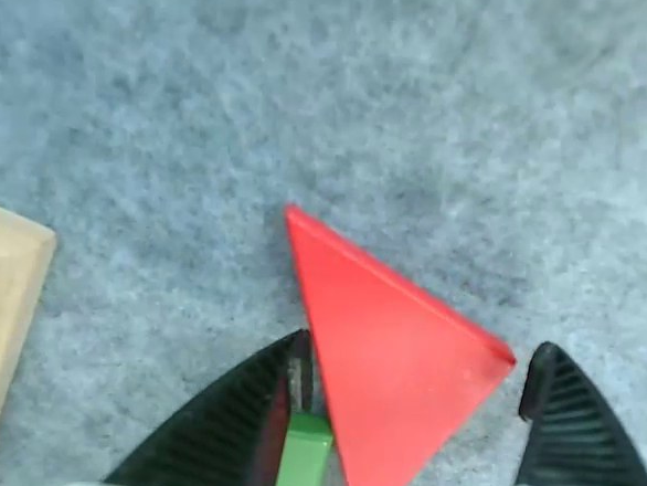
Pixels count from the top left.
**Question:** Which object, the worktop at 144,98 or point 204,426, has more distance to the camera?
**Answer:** the worktop at 144,98

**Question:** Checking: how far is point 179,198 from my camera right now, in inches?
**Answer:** 5 inches

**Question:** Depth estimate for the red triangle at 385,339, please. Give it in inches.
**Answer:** 5 inches

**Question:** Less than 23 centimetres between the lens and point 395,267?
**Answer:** yes

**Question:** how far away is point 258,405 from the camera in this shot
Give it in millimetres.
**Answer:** 96 millimetres

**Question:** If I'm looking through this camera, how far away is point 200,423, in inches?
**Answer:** 4 inches

